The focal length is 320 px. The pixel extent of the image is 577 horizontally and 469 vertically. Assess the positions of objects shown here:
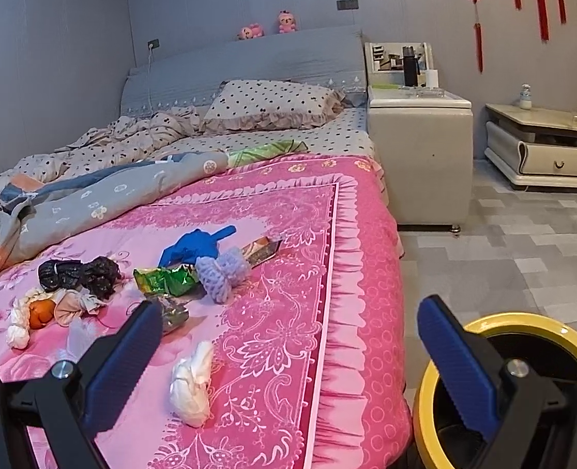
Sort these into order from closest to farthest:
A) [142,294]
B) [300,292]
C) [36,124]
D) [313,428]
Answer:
[313,428], [300,292], [142,294], [36,124]

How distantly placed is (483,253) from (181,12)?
2792 millimetres

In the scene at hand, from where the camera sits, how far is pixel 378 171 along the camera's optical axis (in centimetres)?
90.0

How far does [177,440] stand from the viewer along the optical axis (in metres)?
0.219

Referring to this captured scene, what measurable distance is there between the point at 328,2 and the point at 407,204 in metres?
1.669

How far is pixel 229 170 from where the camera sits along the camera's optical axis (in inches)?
37.59

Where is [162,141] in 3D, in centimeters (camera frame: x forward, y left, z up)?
(167.6, 73.1, 52.5)

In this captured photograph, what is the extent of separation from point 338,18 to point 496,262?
6.388ft

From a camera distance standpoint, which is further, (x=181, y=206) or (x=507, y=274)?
(x=507, y=274)

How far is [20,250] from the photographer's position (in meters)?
0.579

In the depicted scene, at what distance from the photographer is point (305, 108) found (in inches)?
62.59

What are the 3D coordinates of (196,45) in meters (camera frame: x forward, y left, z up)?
(2.243, 0.781, 1.569)

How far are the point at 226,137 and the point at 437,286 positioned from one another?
1266mm

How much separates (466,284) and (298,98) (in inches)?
49.94

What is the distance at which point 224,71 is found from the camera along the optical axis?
2032 mm

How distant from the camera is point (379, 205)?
59.5 cm

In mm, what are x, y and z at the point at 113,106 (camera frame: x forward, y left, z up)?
(2243, 1493, 1064)

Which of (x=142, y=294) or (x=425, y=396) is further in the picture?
(x=142, y=294)

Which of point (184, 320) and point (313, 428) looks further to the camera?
point (184, 320)

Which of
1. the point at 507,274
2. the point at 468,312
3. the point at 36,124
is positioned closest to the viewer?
the point at 468,312

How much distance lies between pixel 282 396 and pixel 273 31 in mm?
2479

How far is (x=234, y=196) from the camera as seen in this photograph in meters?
0.744

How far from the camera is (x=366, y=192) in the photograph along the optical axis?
63.9 centimetres
